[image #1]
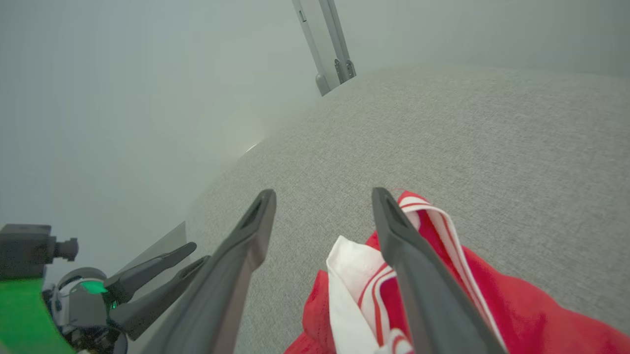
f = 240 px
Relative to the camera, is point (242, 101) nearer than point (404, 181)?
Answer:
No.
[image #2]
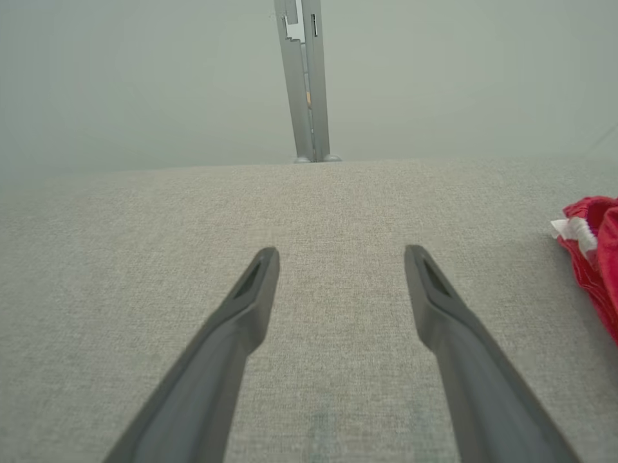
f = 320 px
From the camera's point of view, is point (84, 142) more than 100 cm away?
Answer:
No.
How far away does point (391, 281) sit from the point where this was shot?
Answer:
22.3 cm.
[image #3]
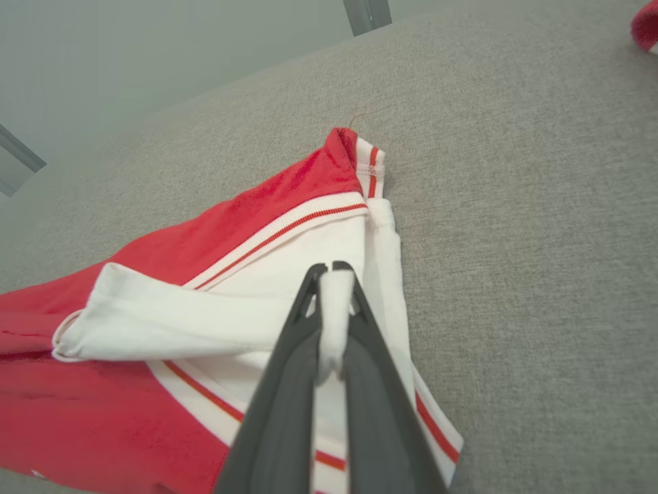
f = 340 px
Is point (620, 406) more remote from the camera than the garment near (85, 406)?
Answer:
No.
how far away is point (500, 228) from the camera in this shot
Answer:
15.6 cm.
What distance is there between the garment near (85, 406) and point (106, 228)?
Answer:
16.2 cm.
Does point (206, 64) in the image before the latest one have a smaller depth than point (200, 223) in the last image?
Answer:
No.
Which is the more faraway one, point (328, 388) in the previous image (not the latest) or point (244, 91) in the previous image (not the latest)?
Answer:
Point (244, 91) in the previous image (not the latest).
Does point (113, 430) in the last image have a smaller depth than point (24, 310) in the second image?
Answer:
Yes.
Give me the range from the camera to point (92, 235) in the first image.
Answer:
73.4 cm.
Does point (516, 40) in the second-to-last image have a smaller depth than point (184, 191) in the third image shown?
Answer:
No.
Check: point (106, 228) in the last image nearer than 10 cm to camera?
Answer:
No.
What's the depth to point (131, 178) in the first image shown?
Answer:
74.0 cm.
